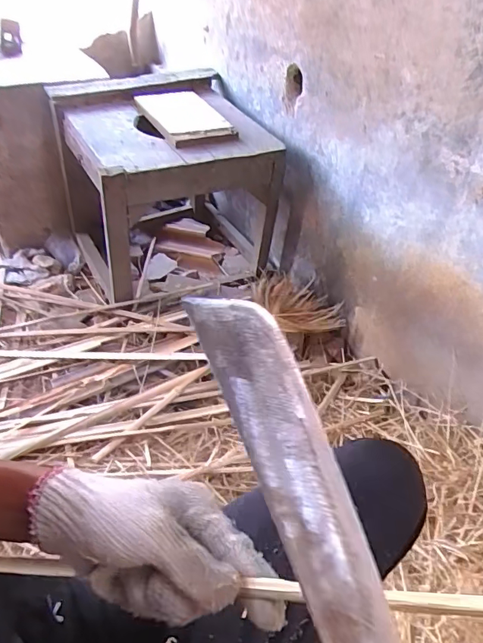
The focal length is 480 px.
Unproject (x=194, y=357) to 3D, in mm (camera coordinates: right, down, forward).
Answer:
(-109, 83, 1100)

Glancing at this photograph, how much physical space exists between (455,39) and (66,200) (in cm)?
117.2

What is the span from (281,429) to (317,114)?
1009 mm

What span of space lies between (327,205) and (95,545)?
3.329 ft

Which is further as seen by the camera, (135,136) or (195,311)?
(135,136)

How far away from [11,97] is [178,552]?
4.528 ft

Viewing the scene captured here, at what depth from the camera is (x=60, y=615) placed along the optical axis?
420 mm

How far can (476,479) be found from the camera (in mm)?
885

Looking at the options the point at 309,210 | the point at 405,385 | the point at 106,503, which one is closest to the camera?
the point at 106,503

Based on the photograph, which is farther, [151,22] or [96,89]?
[151,22]

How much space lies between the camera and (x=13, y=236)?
1.460m

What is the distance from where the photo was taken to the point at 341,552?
8.24 inches

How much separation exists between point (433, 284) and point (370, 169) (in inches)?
10.89

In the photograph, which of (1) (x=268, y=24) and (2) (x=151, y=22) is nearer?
(1) (x=268, y=24)

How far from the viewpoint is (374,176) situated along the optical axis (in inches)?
39.26

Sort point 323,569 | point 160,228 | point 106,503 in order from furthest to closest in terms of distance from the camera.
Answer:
point 160,228 → point 106,503 → point 323,569

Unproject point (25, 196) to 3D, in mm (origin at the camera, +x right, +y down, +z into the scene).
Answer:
(-652, -379, 1438)

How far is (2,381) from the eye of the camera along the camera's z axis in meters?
1.067

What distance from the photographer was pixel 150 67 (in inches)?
73.88

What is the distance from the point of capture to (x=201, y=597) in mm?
268

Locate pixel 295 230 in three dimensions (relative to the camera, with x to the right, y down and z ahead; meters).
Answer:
(0.151, -0.254, 1.331)

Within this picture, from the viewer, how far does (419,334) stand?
3.309 feet

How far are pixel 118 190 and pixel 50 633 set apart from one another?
82.5cm
